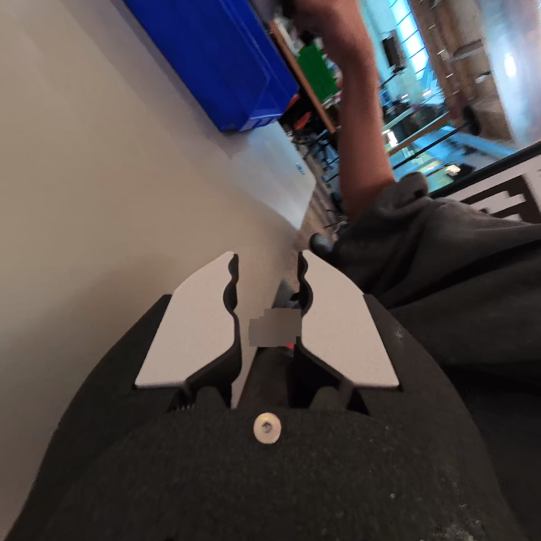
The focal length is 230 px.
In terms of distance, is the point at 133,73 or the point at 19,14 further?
the point at 133,73

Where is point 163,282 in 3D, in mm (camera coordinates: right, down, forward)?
(-85, 10, 179)

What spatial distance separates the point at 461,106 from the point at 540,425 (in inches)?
265.94

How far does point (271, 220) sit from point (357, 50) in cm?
26.1

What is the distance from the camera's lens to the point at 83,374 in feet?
0.40

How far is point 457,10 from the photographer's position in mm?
4090

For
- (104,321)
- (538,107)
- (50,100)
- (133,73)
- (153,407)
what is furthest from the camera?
(538,107)

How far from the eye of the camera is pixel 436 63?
470.3 cm

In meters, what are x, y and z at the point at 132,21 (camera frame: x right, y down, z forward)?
(-0.176, -0.317, 0.289)

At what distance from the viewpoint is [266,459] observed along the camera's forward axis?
4.5 centimetres

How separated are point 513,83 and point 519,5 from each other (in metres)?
0.75

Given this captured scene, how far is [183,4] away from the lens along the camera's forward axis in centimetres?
27.1

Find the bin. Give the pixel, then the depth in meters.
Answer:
(210, 58), 0.294 meters

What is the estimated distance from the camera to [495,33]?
106.11 inches

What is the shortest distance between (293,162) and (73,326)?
0.57 metres

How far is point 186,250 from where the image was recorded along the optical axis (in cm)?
20.9

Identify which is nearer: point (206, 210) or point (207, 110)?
point (206, 210)

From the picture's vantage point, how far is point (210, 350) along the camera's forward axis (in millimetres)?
70
